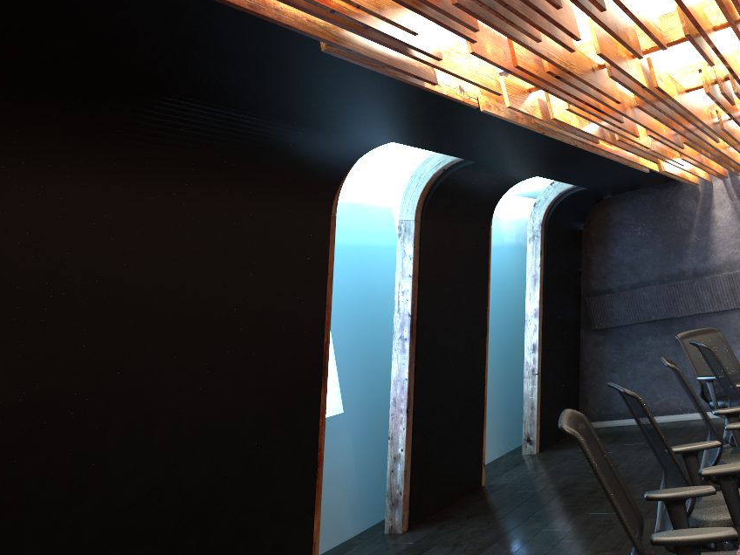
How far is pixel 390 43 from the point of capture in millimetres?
3334

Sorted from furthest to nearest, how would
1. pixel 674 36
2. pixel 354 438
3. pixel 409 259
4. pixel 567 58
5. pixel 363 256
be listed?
1. pixel 363 256
2. pixel 354 438
3. pixel 409 259
4. pixel 674 36
5. pixel 567 58

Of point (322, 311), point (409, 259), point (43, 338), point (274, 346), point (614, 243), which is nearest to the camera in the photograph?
point (43, 338)

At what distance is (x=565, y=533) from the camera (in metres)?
6.40

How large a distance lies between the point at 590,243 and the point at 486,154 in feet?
16.9

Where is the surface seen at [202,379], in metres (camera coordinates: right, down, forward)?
(-1.04, 0.62, 4.88)

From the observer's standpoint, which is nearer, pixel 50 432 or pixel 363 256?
pixel 50 432

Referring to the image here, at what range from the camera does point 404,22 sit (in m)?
3.17

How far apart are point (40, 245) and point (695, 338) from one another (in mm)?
6640

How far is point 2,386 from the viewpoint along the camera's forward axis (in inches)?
147

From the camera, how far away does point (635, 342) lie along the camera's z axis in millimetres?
10945

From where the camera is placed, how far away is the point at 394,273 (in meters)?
8.95

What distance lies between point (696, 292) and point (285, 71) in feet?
27.2

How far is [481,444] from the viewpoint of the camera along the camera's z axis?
28.0 ft

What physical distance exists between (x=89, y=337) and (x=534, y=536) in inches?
157

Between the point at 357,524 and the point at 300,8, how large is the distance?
5726mm

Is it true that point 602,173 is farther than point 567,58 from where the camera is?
Yes

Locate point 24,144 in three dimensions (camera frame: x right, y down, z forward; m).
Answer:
(-1.67, -0.63, 3.59)

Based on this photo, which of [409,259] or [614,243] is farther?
[614,243]

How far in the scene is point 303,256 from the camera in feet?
18.5

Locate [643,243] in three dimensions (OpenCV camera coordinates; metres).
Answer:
(3.78, -0.48, 10.81)

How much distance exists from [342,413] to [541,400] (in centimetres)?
345

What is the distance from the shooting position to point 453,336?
7.83 m
